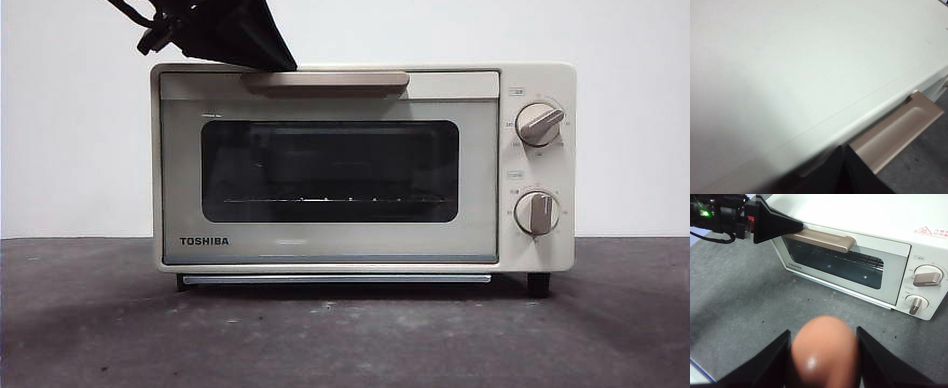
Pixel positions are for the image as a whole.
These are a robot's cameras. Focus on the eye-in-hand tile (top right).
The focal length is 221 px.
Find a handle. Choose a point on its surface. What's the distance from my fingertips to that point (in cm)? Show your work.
Where the fingertips would meet: pixel (846, 151), depth ≈ 12.3 cm
Handle: pixel (899, 129), depth ≈ 15.3 cm
Ahead = object depth - fingertip depth = 15.3 - 12.3 = 3.0 cm
Right of the fingertips ≈ 3.7 cm
Down from the fingertips ≈ -0.8 cm
Total distance = √(ahead² + right² + down²) = √(3.0² + 3.7² + (-0.8)²) = 4.8 cm
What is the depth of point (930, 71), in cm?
18.2
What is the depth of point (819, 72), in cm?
15.1
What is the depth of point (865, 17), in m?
0.211
